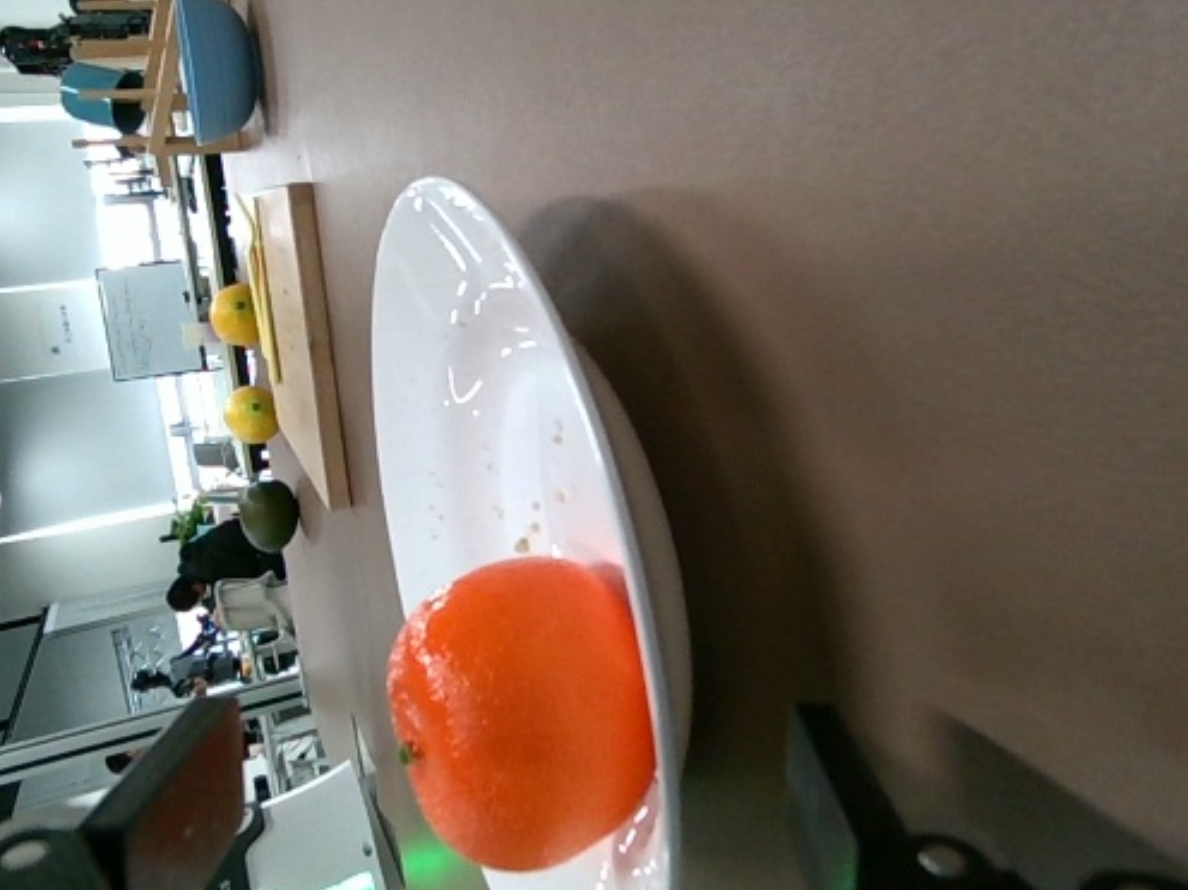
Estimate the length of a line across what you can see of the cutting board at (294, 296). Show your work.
Actual size ≈ 23.3 cm
Edge pixels: (282, 189), (316, 487)
Size in pixels = √((316 − 282)² + (487 − 189)²) = 300 px
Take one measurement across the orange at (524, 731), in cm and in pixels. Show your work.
Actual size ≈ 7.0 cm
Edge pixels: (491, 563), (551, 864)
Size in pixels = √((551 − 491)² + (864 − 563)²) = 307 px
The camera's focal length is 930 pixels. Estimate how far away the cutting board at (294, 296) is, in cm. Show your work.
Depth = focal length × actual size ÷ size in pixels = 930 × 23.3 ÷ 300 = 72.2 cm
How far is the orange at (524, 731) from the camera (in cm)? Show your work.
Depth = focal length × actual size ÷ size in pixels = 930 × 7.0 ÷ 307 = 21.2 cm
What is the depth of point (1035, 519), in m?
0.120
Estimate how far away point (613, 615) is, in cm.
21.7
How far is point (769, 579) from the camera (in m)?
0.181
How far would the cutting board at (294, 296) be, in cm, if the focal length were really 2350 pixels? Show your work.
Depth = focal length × actual size ÷ size in pixels = 2350 × 23.3 ÷ 300 = 182.5 cm
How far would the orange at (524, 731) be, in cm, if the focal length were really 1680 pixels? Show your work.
Depth = focal length × actual size ÷ size in pixels = 1680 × 7.0 ÷ 307 = 38.3 cm
